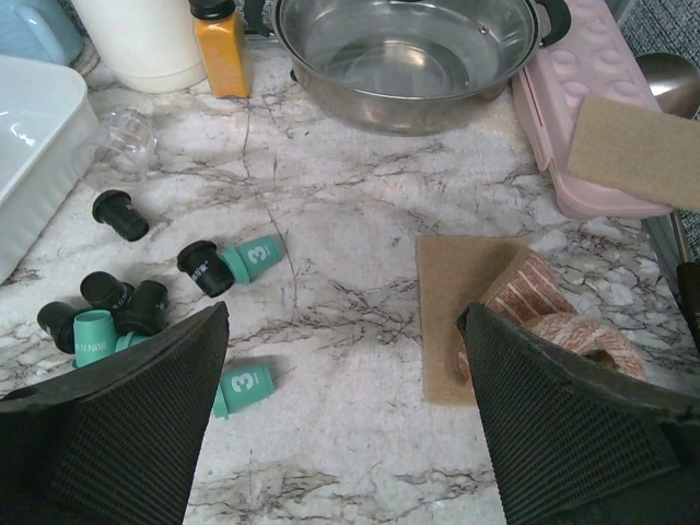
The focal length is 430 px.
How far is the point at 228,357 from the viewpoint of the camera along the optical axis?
0.342 m

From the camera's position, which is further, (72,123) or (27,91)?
(27,91)

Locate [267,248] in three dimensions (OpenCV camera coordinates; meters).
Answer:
(-0.072, -0.014, 0.363)

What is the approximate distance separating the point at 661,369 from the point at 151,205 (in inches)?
18.54

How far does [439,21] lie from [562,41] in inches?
6.09

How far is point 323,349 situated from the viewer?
0.346m

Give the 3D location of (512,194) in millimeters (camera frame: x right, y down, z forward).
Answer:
(159, -70, 425)

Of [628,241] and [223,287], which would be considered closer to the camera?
[223,287]

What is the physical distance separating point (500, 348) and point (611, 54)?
1.501 ft

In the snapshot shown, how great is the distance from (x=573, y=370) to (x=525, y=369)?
12 millimetres

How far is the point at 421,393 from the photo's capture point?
33.0cm

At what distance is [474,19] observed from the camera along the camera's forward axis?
1.667 ft

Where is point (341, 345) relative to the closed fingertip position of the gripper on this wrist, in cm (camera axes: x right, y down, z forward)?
(-0.3, 4.7, 20.0)

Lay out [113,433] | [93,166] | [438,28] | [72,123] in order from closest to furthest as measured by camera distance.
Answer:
1. [113,433]
2. [72,123]
3. [93,166]
4. [438,28]

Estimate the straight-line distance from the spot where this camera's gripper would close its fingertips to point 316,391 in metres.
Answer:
0.199

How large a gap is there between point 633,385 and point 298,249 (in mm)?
329

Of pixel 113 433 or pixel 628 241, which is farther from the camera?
pixel 628 241

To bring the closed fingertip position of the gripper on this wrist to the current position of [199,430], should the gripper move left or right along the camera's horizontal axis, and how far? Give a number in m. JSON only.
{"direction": "left", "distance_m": 0.038}

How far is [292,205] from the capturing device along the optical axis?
0.416 m

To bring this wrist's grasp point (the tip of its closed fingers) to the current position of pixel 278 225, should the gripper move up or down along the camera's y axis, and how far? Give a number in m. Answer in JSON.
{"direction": "up", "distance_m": 0.055}

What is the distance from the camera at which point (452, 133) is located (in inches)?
18.36

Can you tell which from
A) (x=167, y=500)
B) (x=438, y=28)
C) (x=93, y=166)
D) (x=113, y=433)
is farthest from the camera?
(x=438, y=28)

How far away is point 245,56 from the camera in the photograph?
466 millimetres

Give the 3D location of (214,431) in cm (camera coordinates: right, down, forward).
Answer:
(-10.1, 12.3, 31.5)

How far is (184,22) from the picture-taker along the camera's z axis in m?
0.436

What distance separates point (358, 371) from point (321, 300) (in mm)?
69

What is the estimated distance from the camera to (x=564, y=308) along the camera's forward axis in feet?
1.037
